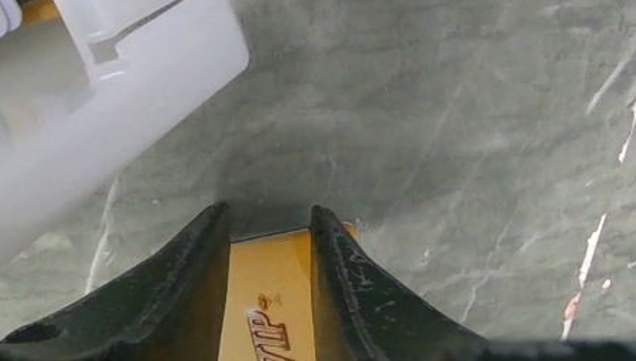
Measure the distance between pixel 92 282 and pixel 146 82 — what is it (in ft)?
0.293

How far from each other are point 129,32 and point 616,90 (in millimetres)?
121

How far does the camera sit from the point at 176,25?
86mm

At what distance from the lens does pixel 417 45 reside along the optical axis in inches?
5.42

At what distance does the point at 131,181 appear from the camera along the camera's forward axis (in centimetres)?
14.3

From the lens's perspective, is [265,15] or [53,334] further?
[265,15]

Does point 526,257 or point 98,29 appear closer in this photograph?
point 98,29

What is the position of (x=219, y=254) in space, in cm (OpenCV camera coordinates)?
(-2.2, 1.6, 13.7)

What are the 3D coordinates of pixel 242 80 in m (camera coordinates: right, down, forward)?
(-0.017, -0.022, 0.135)

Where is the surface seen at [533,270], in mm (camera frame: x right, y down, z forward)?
(60, 25, 178)

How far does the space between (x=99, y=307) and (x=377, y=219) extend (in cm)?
8.8

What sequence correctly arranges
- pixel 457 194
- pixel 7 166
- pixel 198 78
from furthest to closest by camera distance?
pixel 457 194
pixel 198 78
pixel 7 166

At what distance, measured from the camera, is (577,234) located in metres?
0.174

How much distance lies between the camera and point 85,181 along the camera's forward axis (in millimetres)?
76

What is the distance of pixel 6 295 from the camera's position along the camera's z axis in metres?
0.153

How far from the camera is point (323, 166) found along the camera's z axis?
0.150 m

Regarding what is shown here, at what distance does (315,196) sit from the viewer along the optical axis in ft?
0.503

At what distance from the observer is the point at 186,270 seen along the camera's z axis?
0.332 feet

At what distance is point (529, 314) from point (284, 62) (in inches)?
4.25

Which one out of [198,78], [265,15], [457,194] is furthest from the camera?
[457,194]

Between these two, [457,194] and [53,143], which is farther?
[457,194]

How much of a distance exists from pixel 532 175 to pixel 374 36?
0.058m
